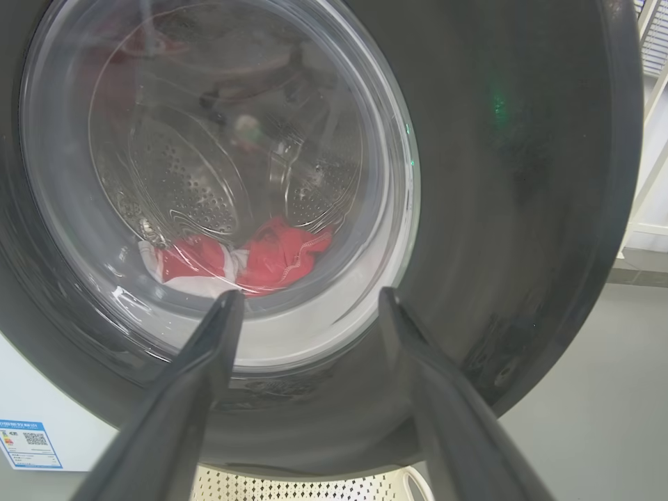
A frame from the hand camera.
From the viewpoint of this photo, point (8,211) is 0.262 m away.
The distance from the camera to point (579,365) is 0.937 m.
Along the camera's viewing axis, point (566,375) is 0.889 m out.
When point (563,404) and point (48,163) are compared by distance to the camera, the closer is point (48,163).
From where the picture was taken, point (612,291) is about 1.374 m away.
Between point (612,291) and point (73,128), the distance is 1.748 m.
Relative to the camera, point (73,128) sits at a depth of 0.285 m.
